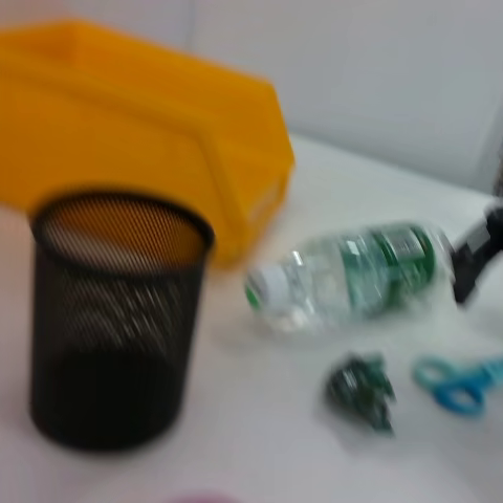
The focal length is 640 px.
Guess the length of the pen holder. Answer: 127 millimeters
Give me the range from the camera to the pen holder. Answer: 278 millimeters
